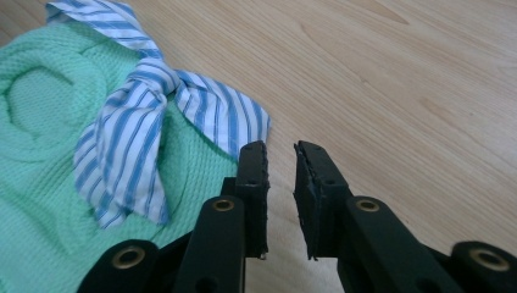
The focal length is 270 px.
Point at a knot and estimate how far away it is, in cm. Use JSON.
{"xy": [153, 72], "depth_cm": 12.1}
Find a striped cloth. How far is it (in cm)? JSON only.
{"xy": [117, 176], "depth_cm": 11.0}
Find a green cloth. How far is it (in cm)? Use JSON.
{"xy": [65, 65], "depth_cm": 14.4}
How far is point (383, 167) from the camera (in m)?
0.140
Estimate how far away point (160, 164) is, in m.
0.130
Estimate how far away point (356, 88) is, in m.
0.160
